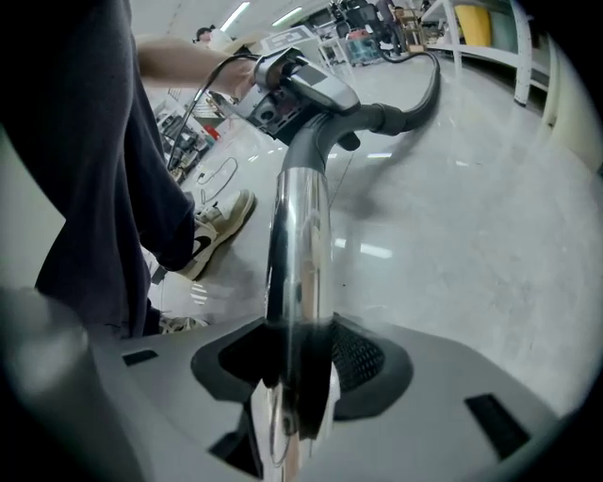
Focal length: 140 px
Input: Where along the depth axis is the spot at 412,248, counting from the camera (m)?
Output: approximately 0.137 metres
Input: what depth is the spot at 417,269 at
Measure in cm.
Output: approximately 12.6 centimetres
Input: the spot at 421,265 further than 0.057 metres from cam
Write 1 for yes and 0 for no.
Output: 1
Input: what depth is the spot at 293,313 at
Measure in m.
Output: approximately 0.086 metres
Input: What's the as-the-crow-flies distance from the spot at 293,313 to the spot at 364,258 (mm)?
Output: approximately 113 millimetres
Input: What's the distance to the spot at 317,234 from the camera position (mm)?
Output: approximately 98 millimetres
